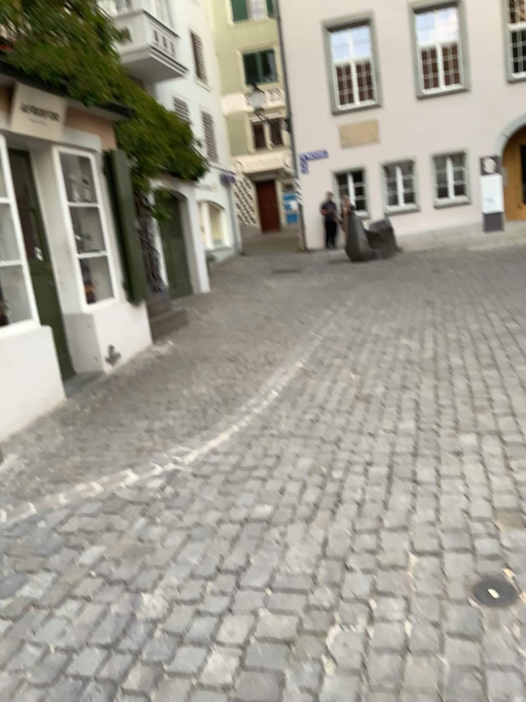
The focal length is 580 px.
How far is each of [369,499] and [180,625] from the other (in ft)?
3.76

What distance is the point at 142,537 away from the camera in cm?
282

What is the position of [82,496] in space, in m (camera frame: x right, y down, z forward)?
(-1.04, 0.84, 3.34)

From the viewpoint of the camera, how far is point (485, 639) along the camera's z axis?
6.41ft

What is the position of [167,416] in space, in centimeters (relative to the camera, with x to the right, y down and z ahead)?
(-76, 53, 459)

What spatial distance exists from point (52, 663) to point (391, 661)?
1.18 meters

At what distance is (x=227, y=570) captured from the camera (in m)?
2.48

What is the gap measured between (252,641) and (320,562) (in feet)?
1.65

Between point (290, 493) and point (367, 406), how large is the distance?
1381mm

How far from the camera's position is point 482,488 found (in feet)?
9.51

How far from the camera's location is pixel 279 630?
2.09 meters

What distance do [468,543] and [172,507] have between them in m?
1.49

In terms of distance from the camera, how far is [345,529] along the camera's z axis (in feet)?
8.75

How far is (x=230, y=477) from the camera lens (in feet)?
11.1

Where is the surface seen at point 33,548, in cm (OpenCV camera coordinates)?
(-113, 97, 285)

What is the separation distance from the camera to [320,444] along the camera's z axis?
3689 mm

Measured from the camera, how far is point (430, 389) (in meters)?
4.45
